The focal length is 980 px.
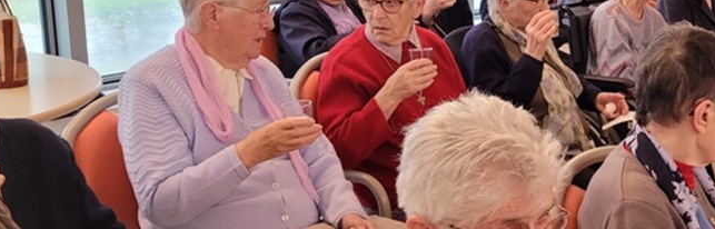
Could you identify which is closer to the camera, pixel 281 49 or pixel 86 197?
pixel 86 197

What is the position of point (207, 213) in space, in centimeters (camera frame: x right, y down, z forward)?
(-30, 20, 208)

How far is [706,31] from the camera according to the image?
72.4 inches

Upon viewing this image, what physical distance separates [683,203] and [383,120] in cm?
94

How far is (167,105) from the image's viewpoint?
2133 mm

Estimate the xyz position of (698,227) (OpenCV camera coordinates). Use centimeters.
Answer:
(60, 20, 165)

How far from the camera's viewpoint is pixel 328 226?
2162 mm

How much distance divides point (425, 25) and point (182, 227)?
203 centimetres

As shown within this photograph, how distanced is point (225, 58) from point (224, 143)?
0.67 ft

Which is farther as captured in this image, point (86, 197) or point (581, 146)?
point (581, 146)

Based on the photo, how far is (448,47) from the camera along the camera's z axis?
9.59 feet

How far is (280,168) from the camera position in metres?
2.20

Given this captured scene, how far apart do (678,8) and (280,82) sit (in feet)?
6.40

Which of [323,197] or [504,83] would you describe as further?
[504,83]

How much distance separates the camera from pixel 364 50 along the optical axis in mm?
2578

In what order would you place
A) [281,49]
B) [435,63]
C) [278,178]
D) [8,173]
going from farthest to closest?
[281,49], [435,63], [278,178], [8,173]

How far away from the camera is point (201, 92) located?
2.15 m

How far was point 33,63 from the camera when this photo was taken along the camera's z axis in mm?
3344

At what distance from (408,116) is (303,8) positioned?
1207 mm

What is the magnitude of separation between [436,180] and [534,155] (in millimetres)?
139

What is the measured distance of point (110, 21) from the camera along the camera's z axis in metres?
5.05

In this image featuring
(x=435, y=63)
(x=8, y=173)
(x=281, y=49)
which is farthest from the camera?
(x=281, y=49)

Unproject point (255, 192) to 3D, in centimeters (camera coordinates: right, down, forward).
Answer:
(-21, 16, 212)
